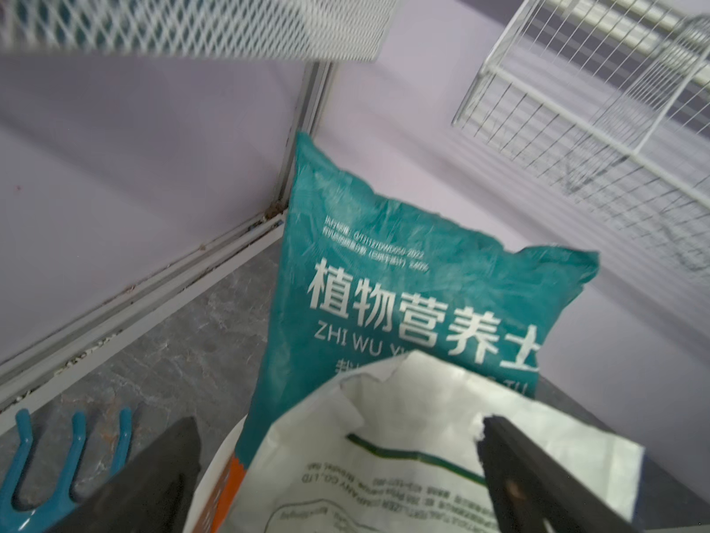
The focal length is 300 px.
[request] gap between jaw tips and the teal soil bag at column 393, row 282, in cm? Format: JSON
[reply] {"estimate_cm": 10.0}
